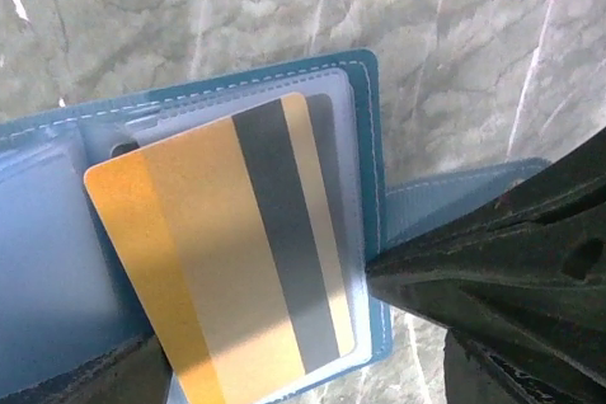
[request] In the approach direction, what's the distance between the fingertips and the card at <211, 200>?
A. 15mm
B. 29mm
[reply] A.
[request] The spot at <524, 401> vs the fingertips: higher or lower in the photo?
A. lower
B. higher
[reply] A.
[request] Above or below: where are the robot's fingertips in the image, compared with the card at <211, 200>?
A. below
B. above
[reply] A.
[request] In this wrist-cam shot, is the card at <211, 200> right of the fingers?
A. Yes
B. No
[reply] B.
